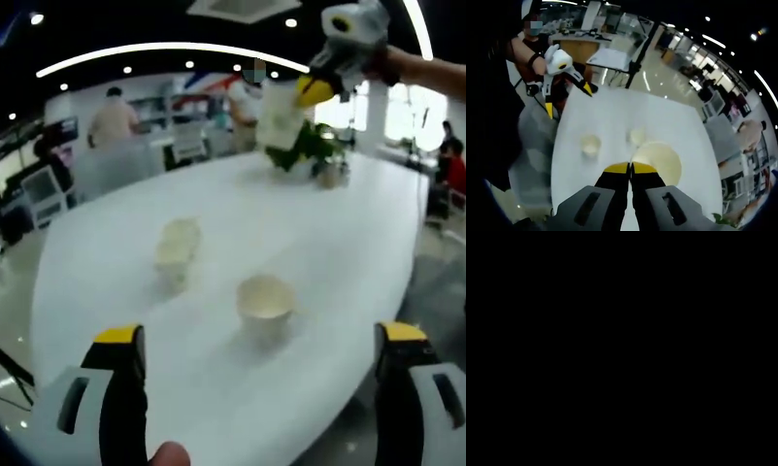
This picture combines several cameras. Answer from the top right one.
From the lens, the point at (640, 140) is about 414 millimeters away.
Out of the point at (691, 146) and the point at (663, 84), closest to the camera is the point at (691, 146).
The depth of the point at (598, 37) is 1430 millimeters.
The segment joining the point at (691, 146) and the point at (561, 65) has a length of 834 millimeters.
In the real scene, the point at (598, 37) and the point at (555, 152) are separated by 1998 millimeters, point to point.
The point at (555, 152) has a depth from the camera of 321 millimeters.
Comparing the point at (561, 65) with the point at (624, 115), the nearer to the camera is the point at (561, 65).
